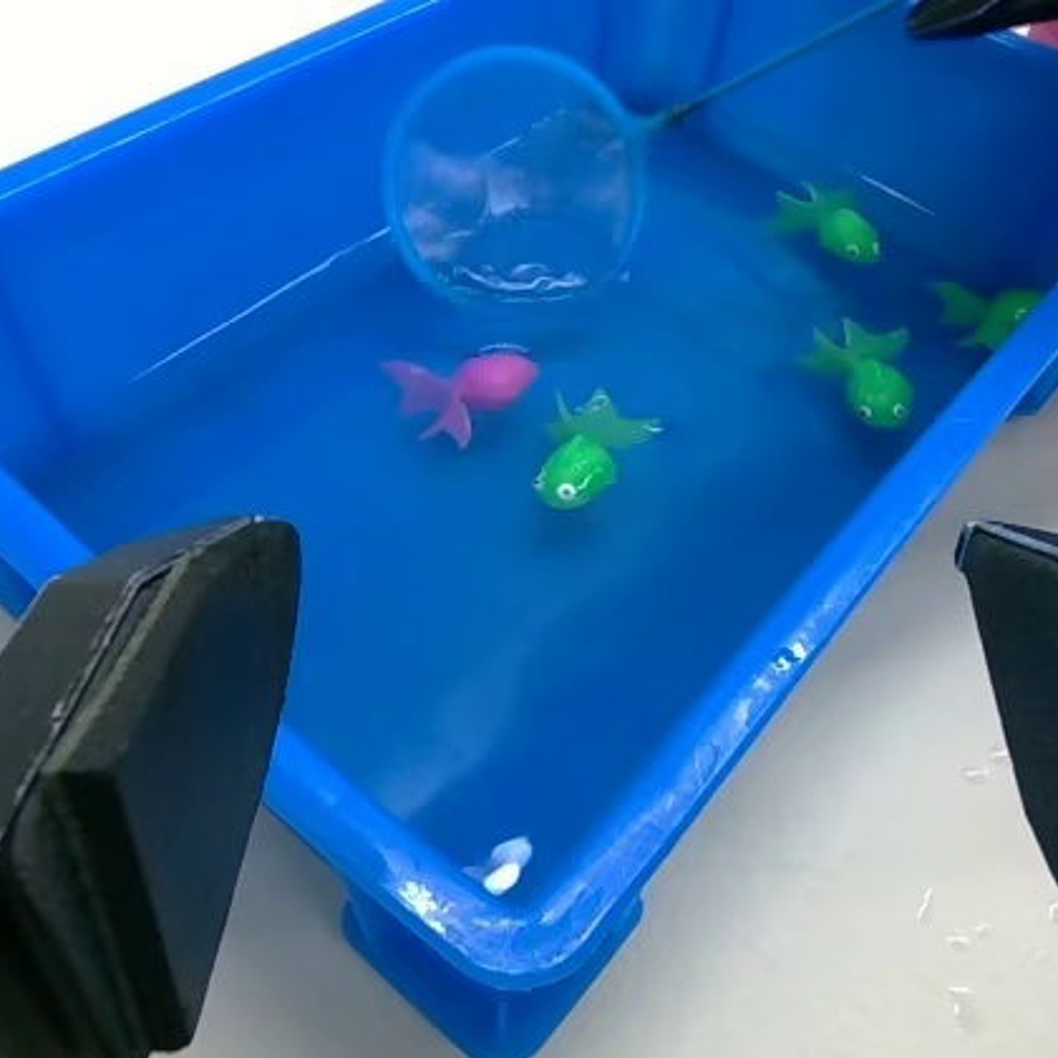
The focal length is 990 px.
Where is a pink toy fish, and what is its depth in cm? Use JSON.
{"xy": [489, 379], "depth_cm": 25.8}
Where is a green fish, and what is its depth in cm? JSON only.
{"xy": [877, 389], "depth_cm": 27.5}
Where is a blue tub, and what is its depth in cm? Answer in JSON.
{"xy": [603, 628], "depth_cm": 23.4}
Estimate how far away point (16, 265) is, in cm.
21.1
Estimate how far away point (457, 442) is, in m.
0.26
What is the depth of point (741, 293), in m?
0.30
